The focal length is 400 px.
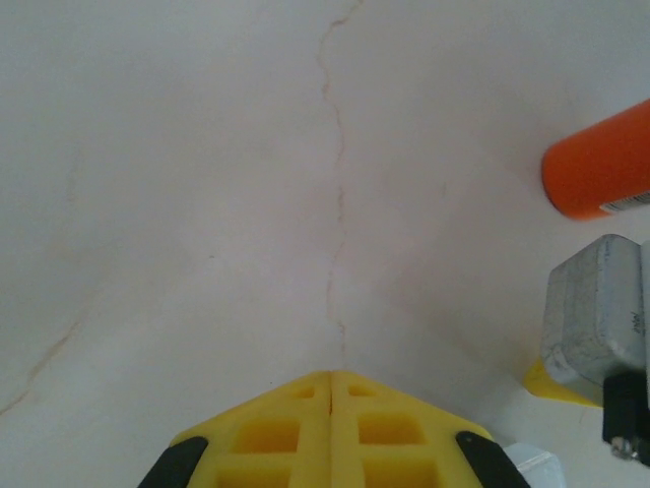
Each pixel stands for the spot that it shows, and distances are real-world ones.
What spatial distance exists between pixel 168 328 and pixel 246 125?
0.097 meters

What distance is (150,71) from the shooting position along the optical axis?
17.8cm

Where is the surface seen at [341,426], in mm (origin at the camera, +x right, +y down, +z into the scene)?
(3, 30, 66)

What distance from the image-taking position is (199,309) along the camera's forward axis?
0.548 feet

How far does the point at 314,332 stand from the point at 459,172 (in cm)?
12.0

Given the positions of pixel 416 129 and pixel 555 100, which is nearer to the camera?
pixel 416 129

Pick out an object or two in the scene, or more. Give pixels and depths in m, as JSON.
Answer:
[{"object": "orange bottle", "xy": [599, 164], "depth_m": 0.208}]

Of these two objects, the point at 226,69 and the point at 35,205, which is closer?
the point at 35,205

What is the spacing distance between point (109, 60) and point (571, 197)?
24.8cm

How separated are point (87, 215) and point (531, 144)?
0.242 m

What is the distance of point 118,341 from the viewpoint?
156 mm

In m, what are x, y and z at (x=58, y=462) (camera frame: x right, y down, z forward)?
(-0.096, 0.079, 0.143)

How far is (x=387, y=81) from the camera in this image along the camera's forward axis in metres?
0.217

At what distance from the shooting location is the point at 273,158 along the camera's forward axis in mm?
189

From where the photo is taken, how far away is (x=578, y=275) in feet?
0.374

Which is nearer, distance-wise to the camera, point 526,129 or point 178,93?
point 178,93

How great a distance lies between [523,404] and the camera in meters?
0.209

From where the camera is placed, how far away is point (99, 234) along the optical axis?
6.30 inches
